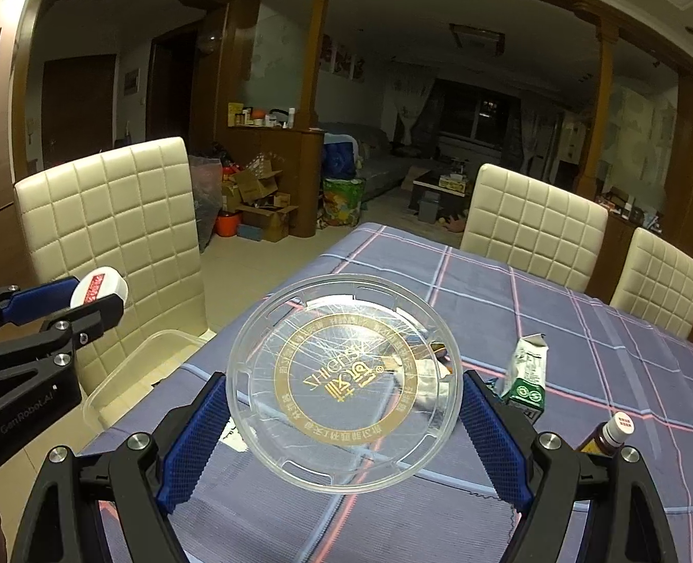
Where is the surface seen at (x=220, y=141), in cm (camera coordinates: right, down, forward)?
(-110.4, -124.7, 244.3)

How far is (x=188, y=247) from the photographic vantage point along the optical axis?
2.164 ft

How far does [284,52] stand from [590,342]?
2956 mm

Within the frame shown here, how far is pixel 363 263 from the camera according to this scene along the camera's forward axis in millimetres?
564

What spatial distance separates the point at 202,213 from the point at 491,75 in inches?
207.53

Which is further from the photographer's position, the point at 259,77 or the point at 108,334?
the point at 259,77

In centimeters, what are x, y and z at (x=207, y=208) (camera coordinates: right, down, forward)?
(-104.3, -55.8, 218.3)

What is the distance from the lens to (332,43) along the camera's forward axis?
3.317 m

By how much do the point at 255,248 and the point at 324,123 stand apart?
7.891ft

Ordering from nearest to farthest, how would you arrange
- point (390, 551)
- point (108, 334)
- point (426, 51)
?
point (390, 551) → point (108, 334) → point (426, 51)

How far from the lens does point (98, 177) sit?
16.97 inches

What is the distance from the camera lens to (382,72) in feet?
16.023

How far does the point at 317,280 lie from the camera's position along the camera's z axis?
0.138 meters

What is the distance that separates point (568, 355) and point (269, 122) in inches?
103.23

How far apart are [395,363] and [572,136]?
5180 millimetres

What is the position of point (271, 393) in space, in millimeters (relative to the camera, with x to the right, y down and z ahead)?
(-29, 43, 115)

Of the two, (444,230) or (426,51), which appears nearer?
(444,230)

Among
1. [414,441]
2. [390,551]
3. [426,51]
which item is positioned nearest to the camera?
[414,441]

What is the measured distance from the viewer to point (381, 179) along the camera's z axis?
3.833 metres

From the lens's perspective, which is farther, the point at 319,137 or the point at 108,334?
the point at 319,137

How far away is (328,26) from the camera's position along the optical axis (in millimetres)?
3088

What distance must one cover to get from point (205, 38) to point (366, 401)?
3.072 meters

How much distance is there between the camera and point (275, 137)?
7.508 feet
